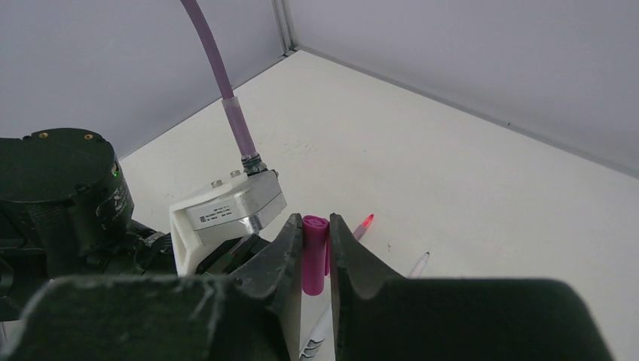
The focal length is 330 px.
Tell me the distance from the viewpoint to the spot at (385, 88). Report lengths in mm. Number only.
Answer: 633
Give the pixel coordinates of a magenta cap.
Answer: (313, 259)
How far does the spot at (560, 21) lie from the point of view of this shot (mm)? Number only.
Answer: 398
